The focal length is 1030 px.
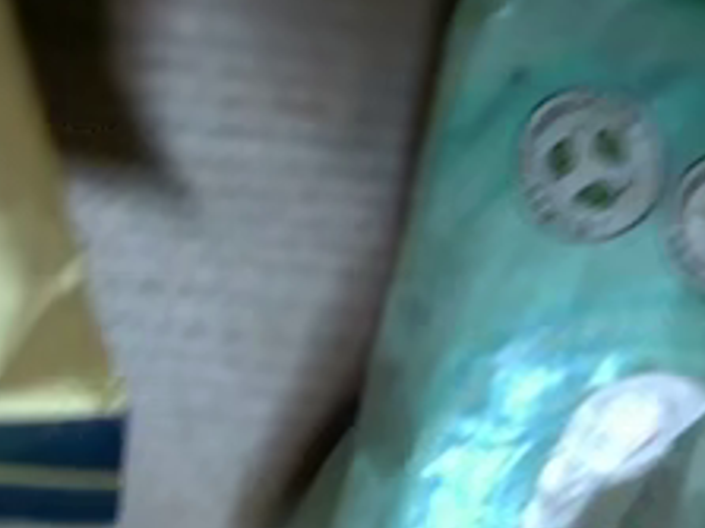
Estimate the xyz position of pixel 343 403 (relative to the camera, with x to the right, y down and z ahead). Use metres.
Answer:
(-0.001, 0.020, 0.146)

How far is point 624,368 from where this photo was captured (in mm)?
94

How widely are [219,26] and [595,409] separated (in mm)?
58

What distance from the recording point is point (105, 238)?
0.427ft

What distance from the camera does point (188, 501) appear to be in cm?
15.5

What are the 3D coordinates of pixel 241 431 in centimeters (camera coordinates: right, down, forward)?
(-1.5, 2.4, 14.8)

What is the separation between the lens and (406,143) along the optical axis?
0.124 metres

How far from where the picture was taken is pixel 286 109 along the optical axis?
121mm

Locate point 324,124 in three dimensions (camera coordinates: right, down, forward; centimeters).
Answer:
(-0.3, -1.6, 12.2)

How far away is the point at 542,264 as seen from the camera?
9.3 cm

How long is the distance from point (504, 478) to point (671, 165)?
0.118ft

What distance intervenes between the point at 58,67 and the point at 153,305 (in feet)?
0.108

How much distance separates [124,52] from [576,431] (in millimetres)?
64

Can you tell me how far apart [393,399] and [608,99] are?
0.131 ft

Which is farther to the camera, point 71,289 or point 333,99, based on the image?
point 333,99

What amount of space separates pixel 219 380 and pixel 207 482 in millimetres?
19

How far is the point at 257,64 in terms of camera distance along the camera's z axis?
4.65 inches

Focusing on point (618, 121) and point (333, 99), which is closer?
point (618, 121)

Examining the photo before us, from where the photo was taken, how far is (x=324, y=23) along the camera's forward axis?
116 millimetres

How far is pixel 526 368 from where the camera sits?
0.317ft
